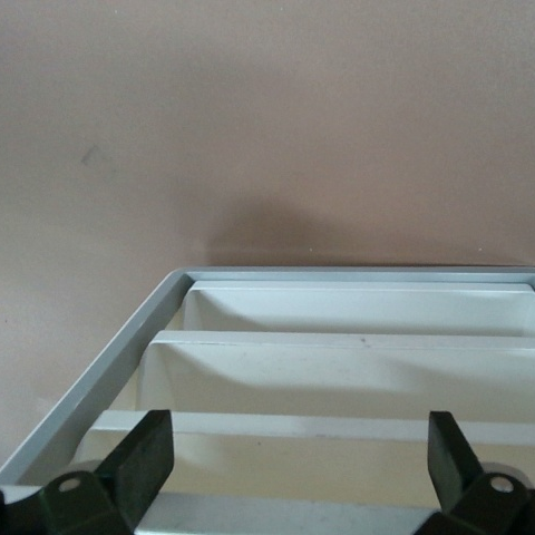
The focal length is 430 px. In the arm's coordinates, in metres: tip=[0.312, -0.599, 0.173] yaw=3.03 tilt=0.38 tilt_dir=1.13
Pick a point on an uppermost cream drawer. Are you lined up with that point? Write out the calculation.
Uppermost cream drawer: pixel (303, 515)
Spot straight below the gripper: (301, 435)
Offset right in the picture ≈ 0.006 m
Offset up in the picture ≈ -0.002 m
Picture right, in the arm's axes = (cos(yaw), sin(yaw)) = (cos(3.03), sin(3.03)) = (-0.994, 0.111)
Picture up, in the arm's axes = (-sin(yaw), cos(yaw)) = (-0.111, -0.994)
Move = offset right × picture right + offset up × picture up = 0.006 × (-0.994, 0.111) + (-0.002) × (-0.111, -0.994) = (-0.006, 0.003) m
New position = tip + move = (0.312, -0.599) + (-0.006, 0.003) = (0.306, -0.596) m
Distance to move = √((-0.006)² + 0.003²) = 0.007 m
Lined up (within 0.02 m)? 0.007 < 0.02, so yes
